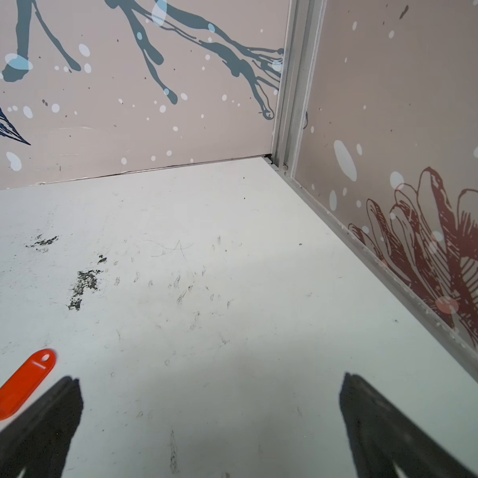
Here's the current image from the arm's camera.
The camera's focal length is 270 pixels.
remaining gripper advance to the red tag: 7 cm.
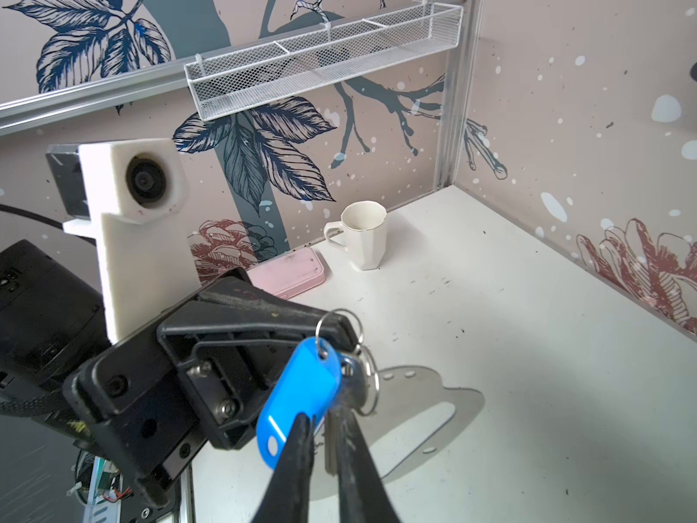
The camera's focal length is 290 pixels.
remaining gripper advance to the mug: 42 cm.
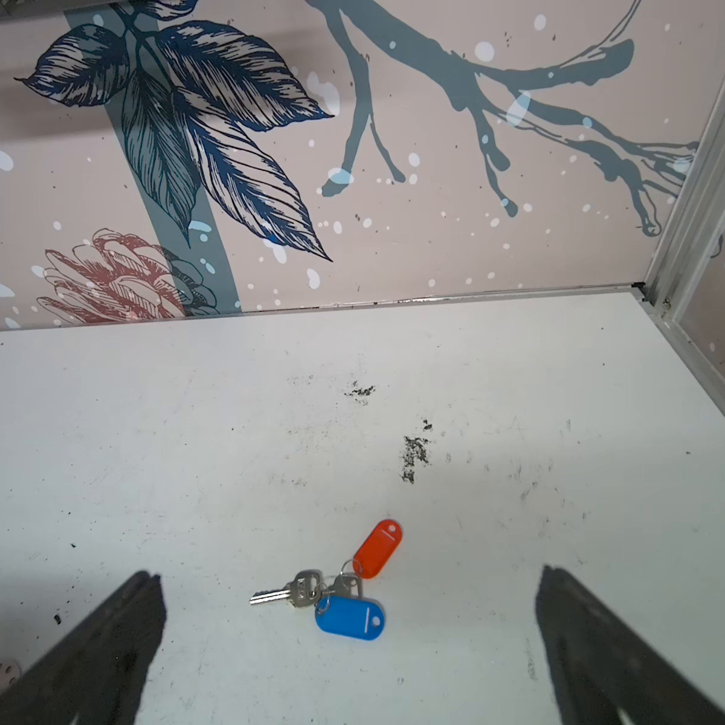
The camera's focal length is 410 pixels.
remaining gripper advance to the red tag at pixel (378, 548): 16 cm.
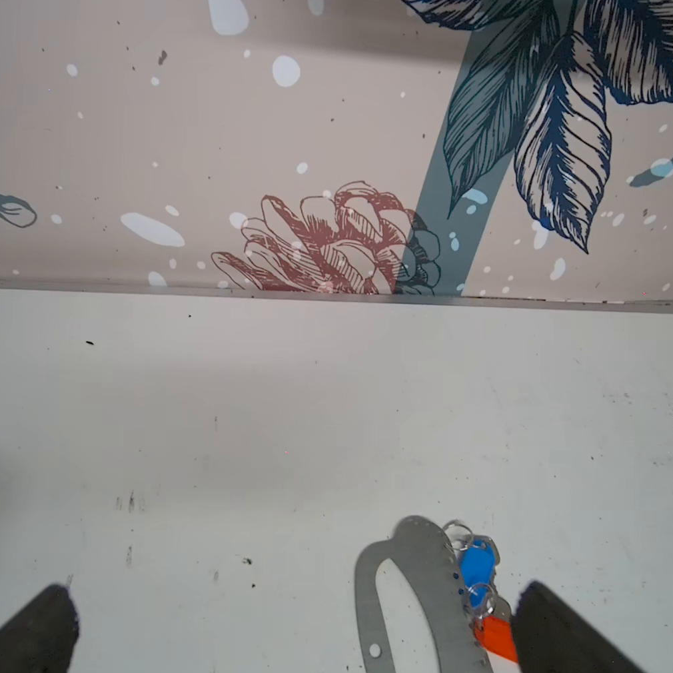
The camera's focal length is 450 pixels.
remaining gripper advance to the blue tag at pixel (475, 567): 17 cm.
